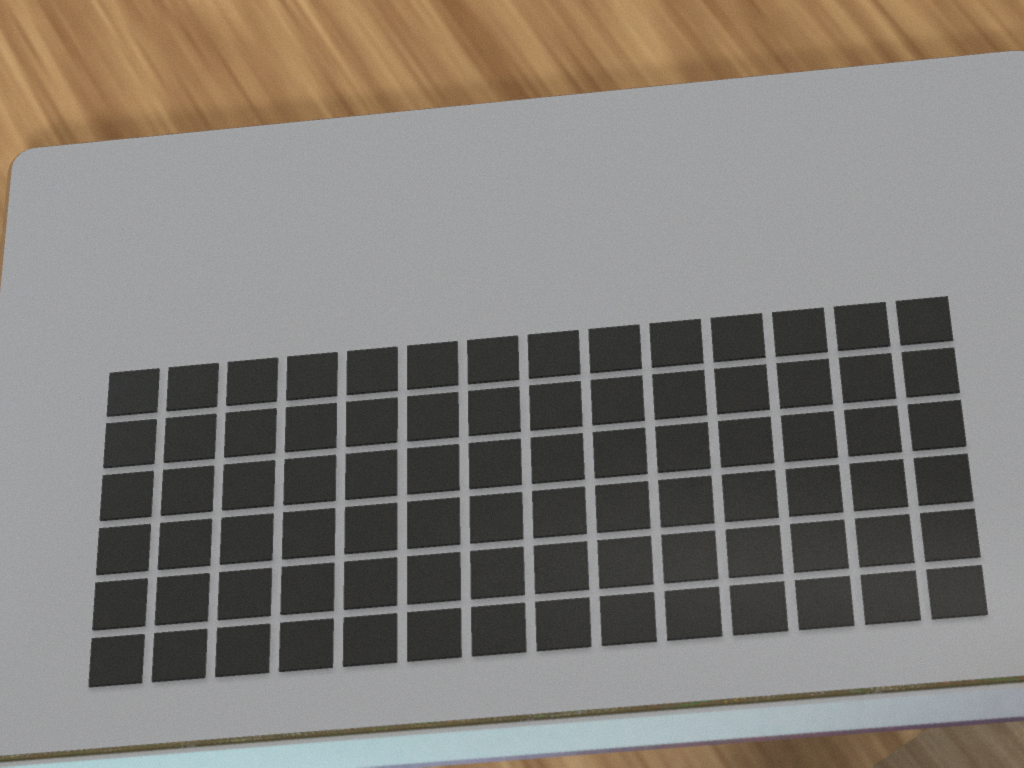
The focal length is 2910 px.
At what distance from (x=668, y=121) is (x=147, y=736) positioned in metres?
0.264

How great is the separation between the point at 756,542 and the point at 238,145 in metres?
0.233

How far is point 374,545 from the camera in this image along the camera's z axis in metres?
0.869

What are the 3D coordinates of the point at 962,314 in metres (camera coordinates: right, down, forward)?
(0.138, -0.021, 0.888)

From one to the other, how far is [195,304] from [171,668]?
131mm

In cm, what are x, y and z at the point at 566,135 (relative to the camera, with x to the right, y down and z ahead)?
(1.8, -8.1, 94.6)

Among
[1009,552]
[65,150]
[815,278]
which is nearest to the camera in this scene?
[1009,552]

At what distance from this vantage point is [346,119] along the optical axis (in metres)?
0.962

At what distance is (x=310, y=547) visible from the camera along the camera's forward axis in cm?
87.2

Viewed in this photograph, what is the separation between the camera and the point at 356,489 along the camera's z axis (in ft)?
2.889

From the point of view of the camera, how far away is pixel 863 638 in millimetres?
832

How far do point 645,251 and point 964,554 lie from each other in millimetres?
148

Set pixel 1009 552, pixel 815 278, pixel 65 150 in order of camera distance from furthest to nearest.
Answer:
pixel 65 150 → pixel 815 278 → pixel 1009 552

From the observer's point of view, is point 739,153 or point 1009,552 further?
point 739,153

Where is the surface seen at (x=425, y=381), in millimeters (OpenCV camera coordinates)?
(-27, -1, 899)

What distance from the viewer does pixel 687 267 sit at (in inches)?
35.86

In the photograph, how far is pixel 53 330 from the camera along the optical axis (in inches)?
36.61

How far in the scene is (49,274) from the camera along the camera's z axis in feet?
3.092

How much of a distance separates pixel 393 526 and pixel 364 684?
2.07 inches

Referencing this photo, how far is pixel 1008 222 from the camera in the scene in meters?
0.904

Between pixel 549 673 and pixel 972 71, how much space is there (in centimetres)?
25.1
